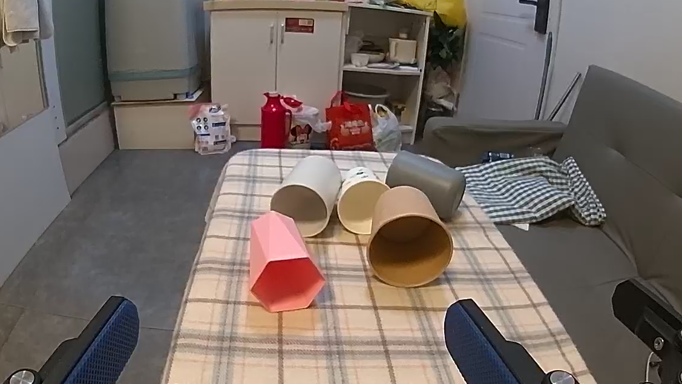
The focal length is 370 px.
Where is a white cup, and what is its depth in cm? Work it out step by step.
Location: (306, 195)
Edge pixels: (286, 175), (333, 209)
Size in the image = sqrt((333 - 286)^2 + (209 - 175)^2) = 58 px
True size ≈ 6.8 cm
Distance = focal length * true size / size in the image = 370 * 6.8 / 58 = 43.4 cm
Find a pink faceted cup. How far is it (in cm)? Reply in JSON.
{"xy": [284, 263], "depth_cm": 31.8}
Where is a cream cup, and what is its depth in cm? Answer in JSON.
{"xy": [362, 200], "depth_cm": 44.3}
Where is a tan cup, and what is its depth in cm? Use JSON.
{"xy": [409, 245], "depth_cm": 42.5}
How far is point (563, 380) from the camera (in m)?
0.060
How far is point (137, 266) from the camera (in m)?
1.125
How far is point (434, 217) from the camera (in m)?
0.343
